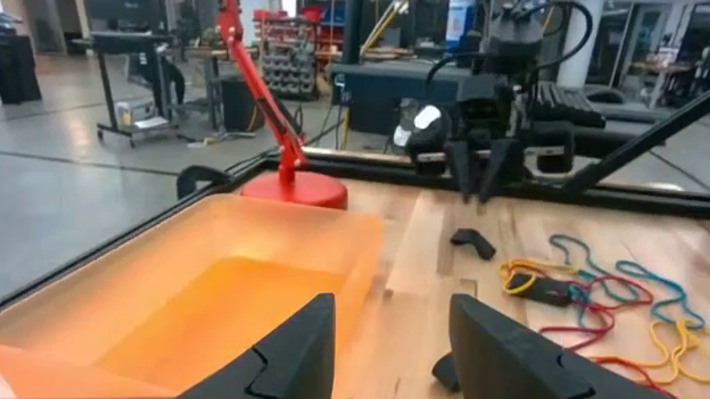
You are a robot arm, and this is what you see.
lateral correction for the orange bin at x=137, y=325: left
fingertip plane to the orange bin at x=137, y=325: 205 mm
